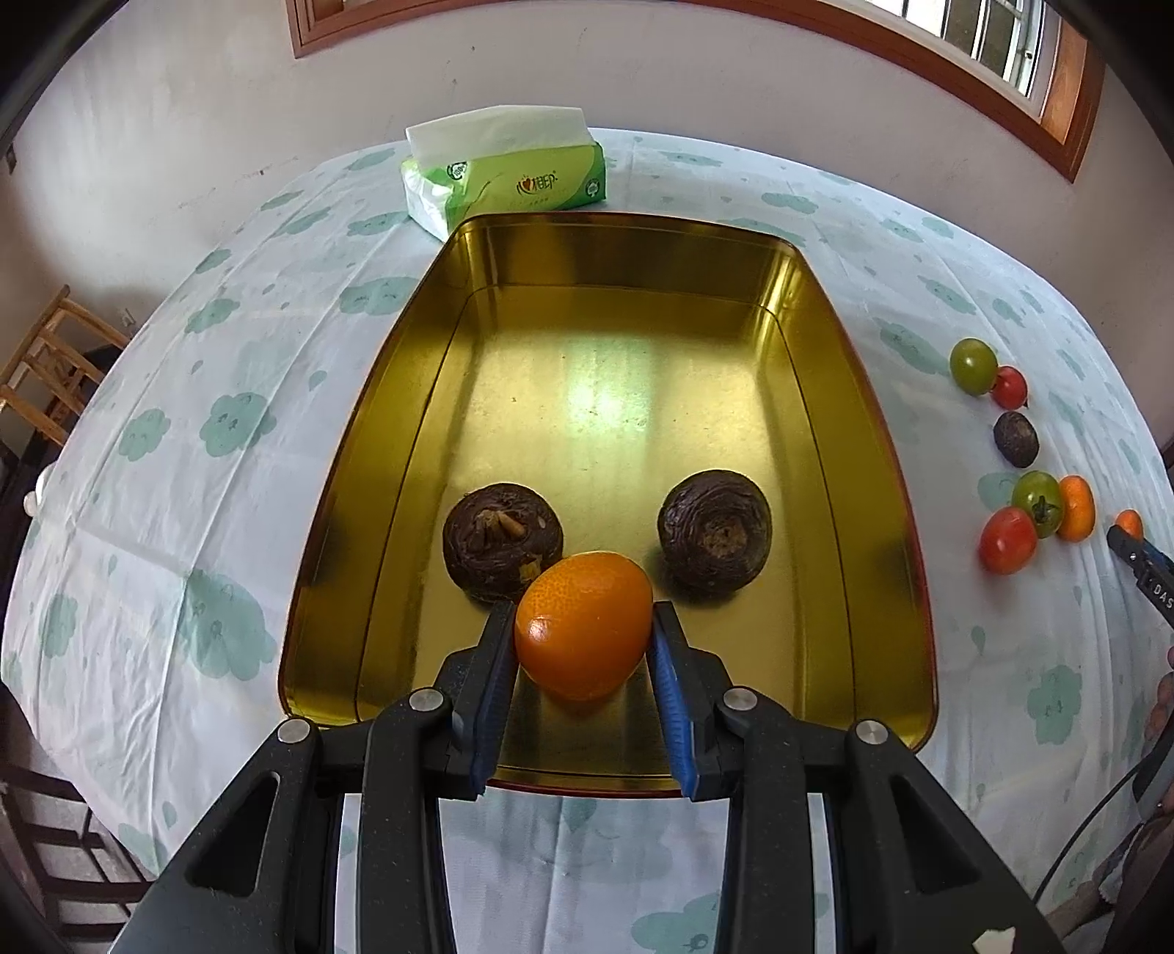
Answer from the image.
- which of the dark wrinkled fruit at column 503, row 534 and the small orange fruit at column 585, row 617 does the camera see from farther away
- I think the dark wrinkled fruit.
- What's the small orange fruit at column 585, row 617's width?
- It measures about 3.3 cm.
